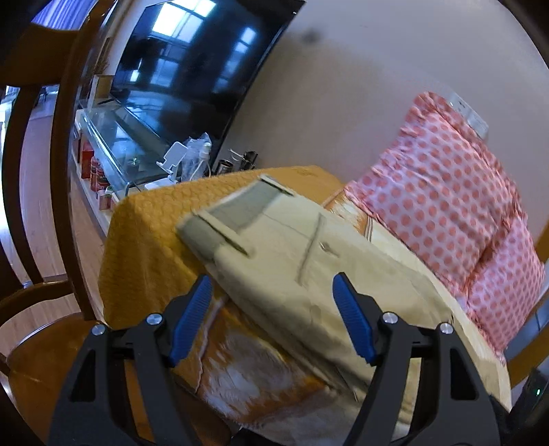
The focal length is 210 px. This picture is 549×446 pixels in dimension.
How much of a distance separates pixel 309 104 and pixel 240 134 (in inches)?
12.04

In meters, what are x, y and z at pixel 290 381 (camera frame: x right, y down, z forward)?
(0.012, 0.115, 0.122)

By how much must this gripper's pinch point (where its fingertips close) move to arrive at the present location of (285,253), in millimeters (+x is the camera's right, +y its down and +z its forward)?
(10, -10, 50)

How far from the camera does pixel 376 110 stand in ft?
1.823

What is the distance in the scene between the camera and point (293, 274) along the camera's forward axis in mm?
162

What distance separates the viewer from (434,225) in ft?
1.455

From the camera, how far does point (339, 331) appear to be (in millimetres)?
126

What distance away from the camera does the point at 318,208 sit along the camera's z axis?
11.00 inches

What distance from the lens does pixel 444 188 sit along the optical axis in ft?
1.409

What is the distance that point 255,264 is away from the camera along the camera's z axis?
0.479ft

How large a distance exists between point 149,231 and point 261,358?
133mm

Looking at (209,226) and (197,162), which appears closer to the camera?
(209,226)

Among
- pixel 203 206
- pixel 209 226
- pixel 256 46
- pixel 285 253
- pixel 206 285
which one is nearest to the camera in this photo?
pixel 206 285

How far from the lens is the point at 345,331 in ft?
0.421

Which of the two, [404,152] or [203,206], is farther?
[404,152]

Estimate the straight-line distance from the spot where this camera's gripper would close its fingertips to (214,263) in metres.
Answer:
0.042

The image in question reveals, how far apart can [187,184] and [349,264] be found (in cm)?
19.7

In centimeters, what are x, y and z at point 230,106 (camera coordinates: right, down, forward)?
(-14.6, -38.6, 60.8)

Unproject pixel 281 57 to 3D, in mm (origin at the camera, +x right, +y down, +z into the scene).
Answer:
(29, -643, 629)

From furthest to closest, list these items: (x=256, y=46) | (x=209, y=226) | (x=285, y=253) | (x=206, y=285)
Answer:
1. (x=256, y=46)
2. (x=285, y=253)
3. (x=209, y=226)
4. (x=206, y=285)

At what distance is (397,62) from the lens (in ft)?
1.507

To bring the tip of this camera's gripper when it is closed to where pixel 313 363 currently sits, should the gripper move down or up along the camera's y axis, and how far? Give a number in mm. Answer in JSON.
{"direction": "down", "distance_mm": 60}

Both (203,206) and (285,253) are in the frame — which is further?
(203,206)

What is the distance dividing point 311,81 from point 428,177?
50.6cm

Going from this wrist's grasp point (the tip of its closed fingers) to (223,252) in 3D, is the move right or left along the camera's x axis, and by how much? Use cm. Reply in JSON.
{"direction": "left", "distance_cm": 3.3}

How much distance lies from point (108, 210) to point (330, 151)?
3.691 ft

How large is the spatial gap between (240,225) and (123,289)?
19.1 cm
